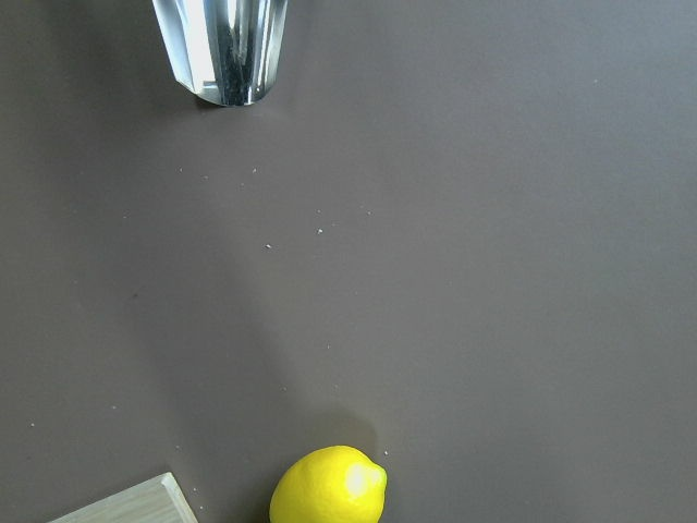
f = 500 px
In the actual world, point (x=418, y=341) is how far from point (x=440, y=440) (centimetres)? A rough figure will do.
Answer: That's roughly 8 centimetres.
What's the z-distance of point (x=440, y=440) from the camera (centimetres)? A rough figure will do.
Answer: Estimated at 39 centimetres.
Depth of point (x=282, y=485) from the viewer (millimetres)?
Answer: Roughly 358 millimetres from the viewpoint.
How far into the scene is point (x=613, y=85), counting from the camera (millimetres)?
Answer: The depth is 355 millimetres.
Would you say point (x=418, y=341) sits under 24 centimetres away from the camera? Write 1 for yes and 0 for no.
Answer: 0
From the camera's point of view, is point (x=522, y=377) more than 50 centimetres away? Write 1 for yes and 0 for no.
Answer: 0
